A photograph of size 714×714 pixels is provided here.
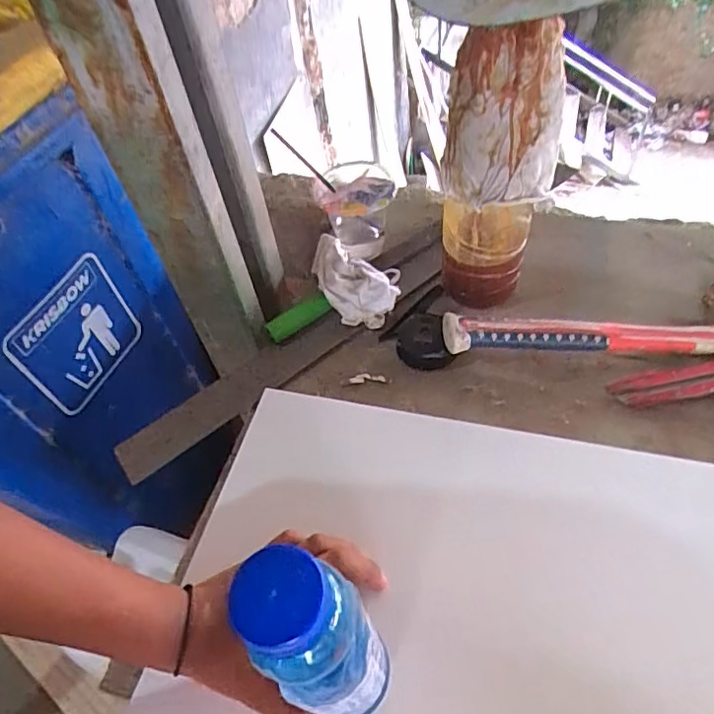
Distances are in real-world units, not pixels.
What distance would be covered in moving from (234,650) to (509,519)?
0.224m

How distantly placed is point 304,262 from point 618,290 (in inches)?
31.53

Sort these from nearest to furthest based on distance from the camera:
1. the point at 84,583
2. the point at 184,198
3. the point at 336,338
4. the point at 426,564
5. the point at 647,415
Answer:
1. the point at 84,583
2. the point at 426,564
3. the point at 184,198
4. the point at 647,415
5. the point at 336,338

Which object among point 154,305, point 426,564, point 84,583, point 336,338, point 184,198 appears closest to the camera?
point 84,583

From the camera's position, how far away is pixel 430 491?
1.498 ft

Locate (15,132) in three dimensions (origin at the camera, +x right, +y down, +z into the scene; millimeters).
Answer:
(-398, -262, 647)

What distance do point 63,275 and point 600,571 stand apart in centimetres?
78.1

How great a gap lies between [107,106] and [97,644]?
384 millimetres

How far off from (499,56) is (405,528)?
359 millimetres

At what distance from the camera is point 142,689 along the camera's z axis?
0.396 metres

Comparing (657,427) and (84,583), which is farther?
(657,427)

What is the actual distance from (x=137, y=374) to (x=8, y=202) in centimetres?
41.7

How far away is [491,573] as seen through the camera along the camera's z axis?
422mm

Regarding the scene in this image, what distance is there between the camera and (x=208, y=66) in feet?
1.530

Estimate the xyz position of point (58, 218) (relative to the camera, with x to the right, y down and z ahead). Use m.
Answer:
(-0.421, -0.195, 0.782)

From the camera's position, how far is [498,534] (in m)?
0.434

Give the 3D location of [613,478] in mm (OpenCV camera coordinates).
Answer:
(205, 97, 443)

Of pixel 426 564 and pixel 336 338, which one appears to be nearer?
pixel 426 564

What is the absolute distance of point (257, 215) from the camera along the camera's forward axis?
59.3cm

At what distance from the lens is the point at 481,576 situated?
1.384 feet

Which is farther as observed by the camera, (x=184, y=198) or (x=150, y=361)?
(x=150, y=361)

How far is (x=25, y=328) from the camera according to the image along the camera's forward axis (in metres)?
0.787

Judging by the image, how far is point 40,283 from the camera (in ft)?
2.583
